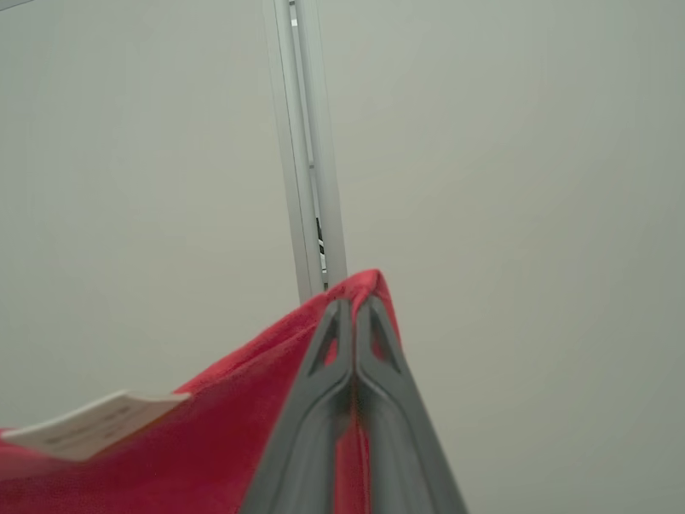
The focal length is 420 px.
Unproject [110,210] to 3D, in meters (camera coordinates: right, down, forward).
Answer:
(-0.366, -0.072, 0.668)

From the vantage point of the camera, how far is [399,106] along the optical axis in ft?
1.91

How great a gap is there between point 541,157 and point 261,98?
38.8 centimetres

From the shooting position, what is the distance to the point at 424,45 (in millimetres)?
571

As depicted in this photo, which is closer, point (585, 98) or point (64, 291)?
point (585, 98)

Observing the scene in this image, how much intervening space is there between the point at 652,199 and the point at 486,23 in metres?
0.31

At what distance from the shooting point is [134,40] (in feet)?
2.10

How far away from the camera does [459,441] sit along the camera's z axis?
580 mm

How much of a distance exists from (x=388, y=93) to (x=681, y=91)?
1.176ft

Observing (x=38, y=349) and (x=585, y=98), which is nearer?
(x=585, y=98)

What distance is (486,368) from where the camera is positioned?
571 mm

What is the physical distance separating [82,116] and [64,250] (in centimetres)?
21.6

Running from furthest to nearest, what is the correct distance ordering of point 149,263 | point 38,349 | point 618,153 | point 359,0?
point 38,349, point 149,263, point 359,0, point 618,153

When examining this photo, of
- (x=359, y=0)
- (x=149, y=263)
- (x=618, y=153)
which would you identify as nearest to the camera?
(x=618, y=153)

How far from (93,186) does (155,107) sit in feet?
0.53

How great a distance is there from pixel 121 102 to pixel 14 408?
0.57m

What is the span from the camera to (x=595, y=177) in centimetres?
52.9

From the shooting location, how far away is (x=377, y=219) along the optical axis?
1.967 feet

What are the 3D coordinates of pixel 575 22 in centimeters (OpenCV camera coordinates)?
(29.0, -29.3, 52.4)

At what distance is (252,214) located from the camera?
0.62 meters

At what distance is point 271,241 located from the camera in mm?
613

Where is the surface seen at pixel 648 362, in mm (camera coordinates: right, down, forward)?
(390, 135, 520)

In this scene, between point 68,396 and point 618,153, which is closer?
point 618,153
